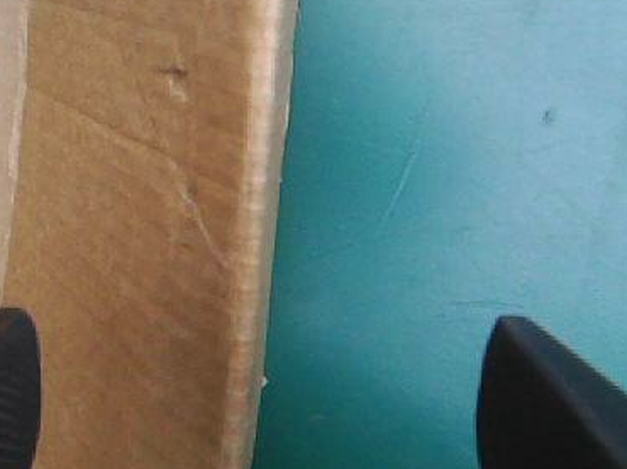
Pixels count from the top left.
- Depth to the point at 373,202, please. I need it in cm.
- About 22.9cm from the camera.
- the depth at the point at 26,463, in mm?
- The camera is 118mm from the point at 26,463.
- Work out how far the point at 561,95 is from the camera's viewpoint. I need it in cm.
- Approximately 22.2cm.
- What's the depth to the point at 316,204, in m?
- Depth: 0.230m.
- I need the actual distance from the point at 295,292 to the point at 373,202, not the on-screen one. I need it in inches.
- Straight line: 1.3in.
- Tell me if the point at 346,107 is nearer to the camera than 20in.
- Yep.
